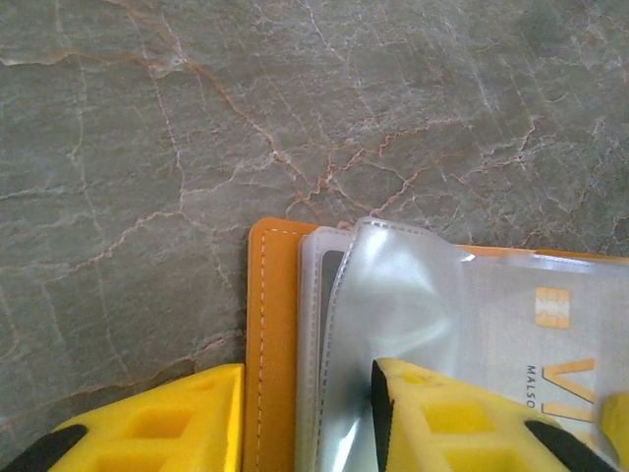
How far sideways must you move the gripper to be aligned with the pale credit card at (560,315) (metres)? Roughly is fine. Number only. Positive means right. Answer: +0.07
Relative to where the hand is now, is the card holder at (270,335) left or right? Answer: left
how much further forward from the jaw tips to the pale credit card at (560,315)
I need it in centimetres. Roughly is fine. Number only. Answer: 2
